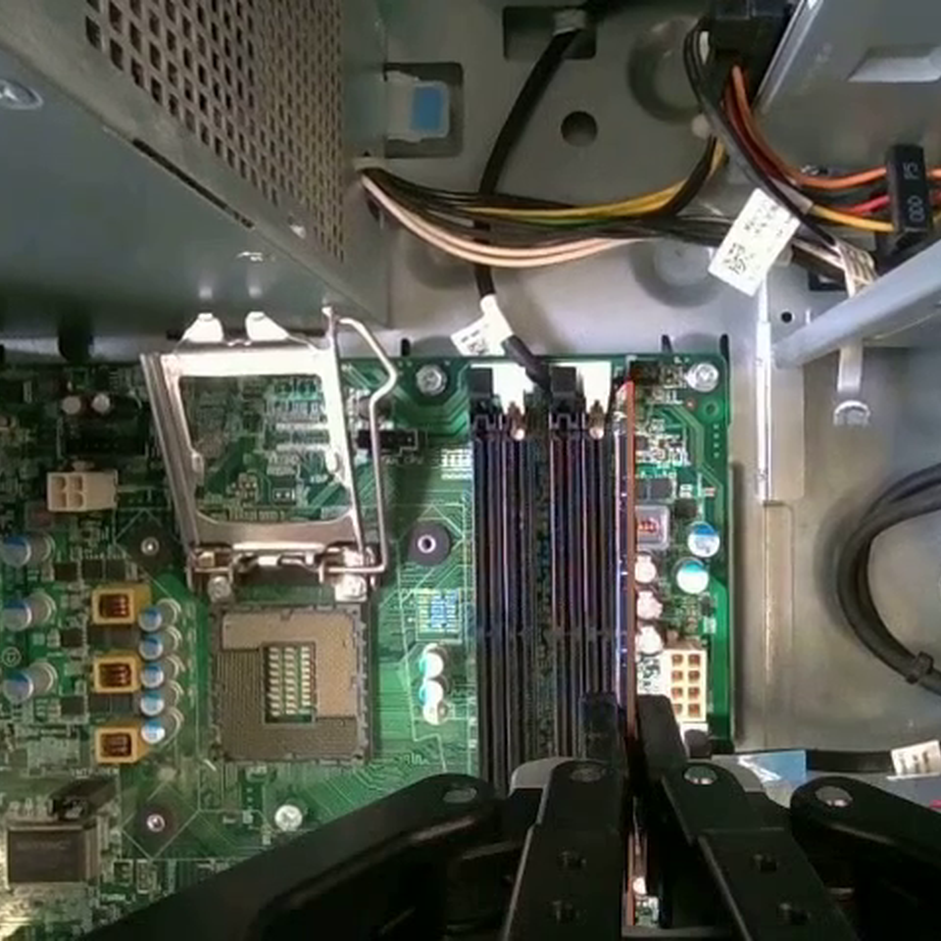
<question>What distance separates the motherboard seen at (x=63, y=589) from the processor socket seen at (x=289, y=679), in meters?</question>
<answer>~0.066 m.</answer>
<question>Estimate the processor socket seen at (x=289, y=679)'s real width, not how big it looks in the image. [meters]</question>
<answer>~0.040 m.</answer>
